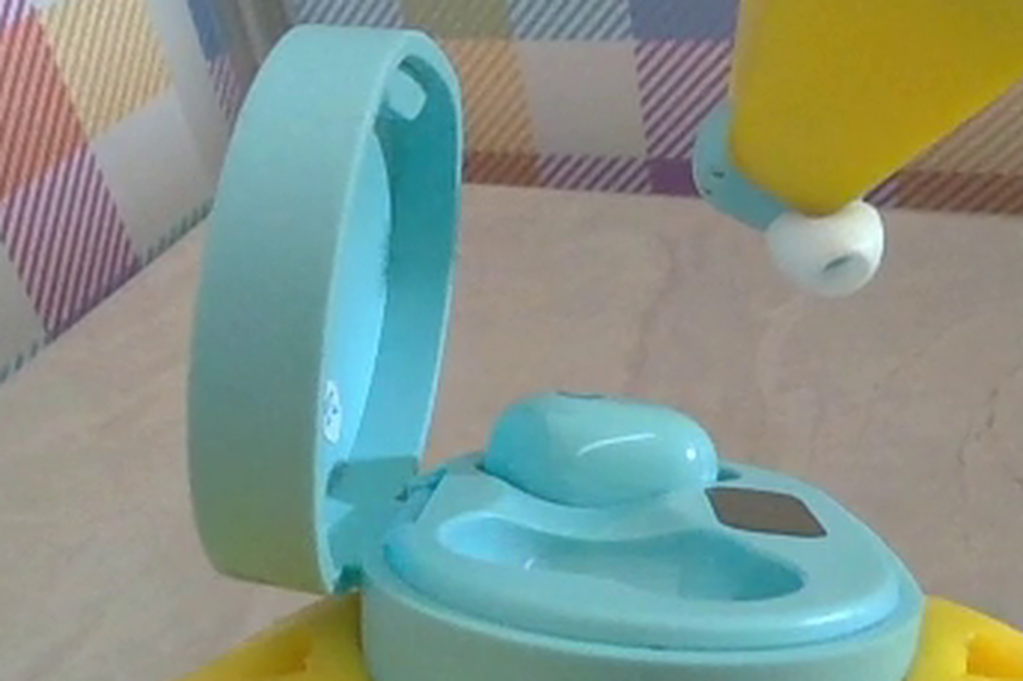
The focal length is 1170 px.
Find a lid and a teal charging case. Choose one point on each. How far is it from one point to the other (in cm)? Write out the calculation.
Lid: pixel (310, 304), depth ~ 6.4 cm
Teal charging case: pixel (623, 670), depth ~ 6.3 cm
Difference in the image plane ~ 2.6 cm
Depth difference = 6.4 - 6.3 = 0.1 cm
Distance = sqrt(difference in the image plane**2 + depth difference**2) = sqrt(2.6**2 + 0.1**2) = 2.6 cm
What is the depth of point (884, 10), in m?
0.121
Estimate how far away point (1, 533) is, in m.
0.543
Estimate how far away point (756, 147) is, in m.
0.134
